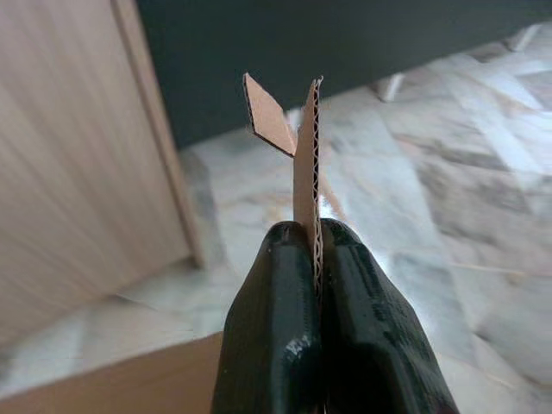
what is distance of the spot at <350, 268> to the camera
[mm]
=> 67 mm.
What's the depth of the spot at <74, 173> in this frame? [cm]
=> 36 cm.
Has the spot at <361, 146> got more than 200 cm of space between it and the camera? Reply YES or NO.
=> NO.
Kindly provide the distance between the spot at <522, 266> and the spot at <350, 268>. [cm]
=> 97 cm.
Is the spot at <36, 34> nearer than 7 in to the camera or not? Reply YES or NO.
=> NO.
